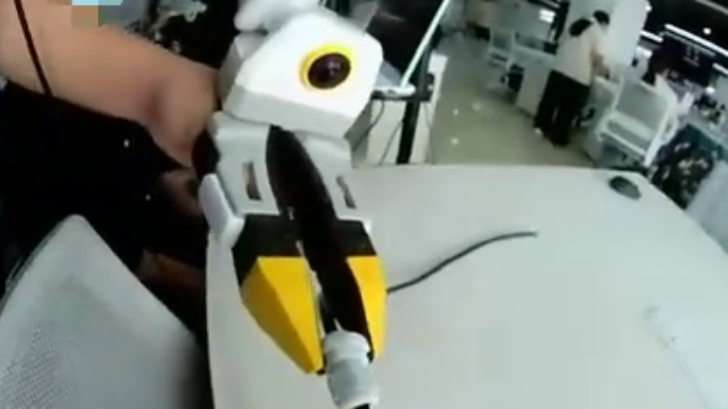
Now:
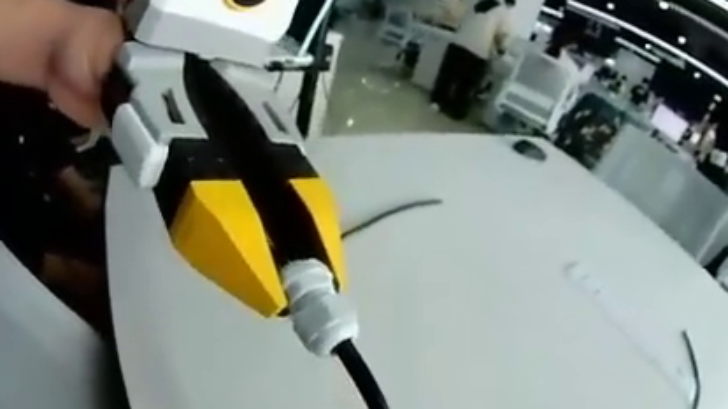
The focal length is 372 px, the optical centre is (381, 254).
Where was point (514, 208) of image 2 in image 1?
[604, 247]
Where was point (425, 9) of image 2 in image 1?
[528, 31]
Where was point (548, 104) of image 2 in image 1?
[647, 135]
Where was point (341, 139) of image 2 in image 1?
[439, 168]
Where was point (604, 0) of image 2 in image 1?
[700, 25]
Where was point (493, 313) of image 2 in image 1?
[568, 353]
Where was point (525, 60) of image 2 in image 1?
[625, 88]
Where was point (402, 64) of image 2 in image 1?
[507, 86]
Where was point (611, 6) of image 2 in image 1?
[707, 31]
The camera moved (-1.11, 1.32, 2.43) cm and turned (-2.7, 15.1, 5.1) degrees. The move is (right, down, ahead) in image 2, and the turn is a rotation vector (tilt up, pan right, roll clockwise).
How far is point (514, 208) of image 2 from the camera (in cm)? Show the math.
Same point in image 1: (604, 247)
Lens distortion: too large to triangulate
Estimated depth: about 64.8 cm
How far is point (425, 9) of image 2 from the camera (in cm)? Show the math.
Same point in image 1: (528, 31)
Lens distortion: too large to triangulate
Estimated depth: about 419.8 cm
